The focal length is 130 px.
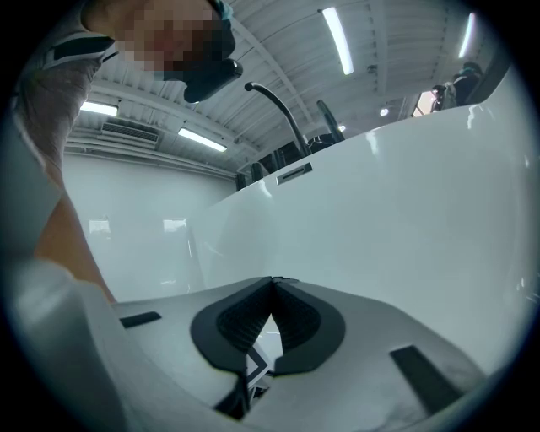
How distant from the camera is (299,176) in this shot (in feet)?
1.057

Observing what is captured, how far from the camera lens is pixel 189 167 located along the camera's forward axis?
3110 mm

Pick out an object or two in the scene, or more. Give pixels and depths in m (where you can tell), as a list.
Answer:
- dark curved faucet (283, 110): 0.389 m
- tub wall (406, 220)

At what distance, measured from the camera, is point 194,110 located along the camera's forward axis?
1879 millimetres

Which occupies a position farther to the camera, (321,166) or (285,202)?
(285,202)

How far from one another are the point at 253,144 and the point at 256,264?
354.3 centimetres

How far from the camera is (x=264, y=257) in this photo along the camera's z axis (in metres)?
0.376

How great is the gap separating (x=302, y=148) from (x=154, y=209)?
3.389 meters

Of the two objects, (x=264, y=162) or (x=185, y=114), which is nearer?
(x=185, y=114)

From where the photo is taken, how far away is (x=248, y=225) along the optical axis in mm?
421

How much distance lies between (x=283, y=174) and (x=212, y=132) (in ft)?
10.203

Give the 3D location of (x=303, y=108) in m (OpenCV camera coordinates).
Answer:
(0.707, -2.123, 2.208)

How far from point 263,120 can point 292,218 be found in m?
3.076

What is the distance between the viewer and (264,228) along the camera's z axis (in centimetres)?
38.1

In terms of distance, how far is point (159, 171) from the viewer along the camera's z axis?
2.559m

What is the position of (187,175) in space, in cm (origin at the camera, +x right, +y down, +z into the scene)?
(-230.5, -99.2, 319.2)

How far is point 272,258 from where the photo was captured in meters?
0.359

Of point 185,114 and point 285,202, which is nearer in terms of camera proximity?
point 285,202
